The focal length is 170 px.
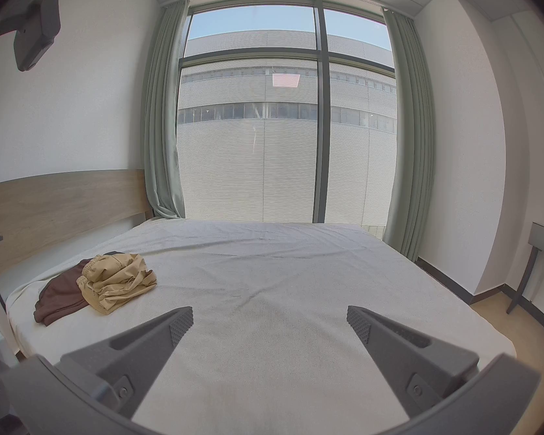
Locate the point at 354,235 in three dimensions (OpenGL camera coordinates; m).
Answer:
(0.601, -0.127, -1.152)

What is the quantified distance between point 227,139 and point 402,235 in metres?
1.913

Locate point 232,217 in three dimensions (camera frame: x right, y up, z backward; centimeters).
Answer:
(-39.0, 0.7, -162.5)

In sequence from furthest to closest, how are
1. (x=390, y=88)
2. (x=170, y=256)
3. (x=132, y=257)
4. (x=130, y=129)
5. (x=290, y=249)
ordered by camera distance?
(x=390, y=88)
(x=130, y=129)
(x=290, y=249)
(x=170, y=256)
(x=132, y=257)

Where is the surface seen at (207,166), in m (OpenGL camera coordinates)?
(-0.607, 0.491, -1.516)

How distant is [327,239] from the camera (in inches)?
42.07

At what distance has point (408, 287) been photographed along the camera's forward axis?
534mm

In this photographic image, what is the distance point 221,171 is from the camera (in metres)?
1.535

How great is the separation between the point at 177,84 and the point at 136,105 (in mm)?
434

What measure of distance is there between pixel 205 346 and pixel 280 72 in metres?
2.010

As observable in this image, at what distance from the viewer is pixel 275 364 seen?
0.295 metres

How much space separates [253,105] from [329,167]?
35.56 inches

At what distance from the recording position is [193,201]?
1574 mm

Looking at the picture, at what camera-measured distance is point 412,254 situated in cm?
140.7

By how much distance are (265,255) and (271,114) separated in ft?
4.245

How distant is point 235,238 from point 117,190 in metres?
1.036

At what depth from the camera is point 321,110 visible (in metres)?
1.339

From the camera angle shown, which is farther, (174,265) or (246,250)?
(246,250)

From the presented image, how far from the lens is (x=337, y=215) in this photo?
4.965 ft

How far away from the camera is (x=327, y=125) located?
1.322m

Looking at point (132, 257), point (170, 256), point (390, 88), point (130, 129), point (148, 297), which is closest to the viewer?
point (148, 297)

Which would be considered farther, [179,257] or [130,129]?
[130,129]

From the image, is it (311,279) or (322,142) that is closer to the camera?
(311,279)
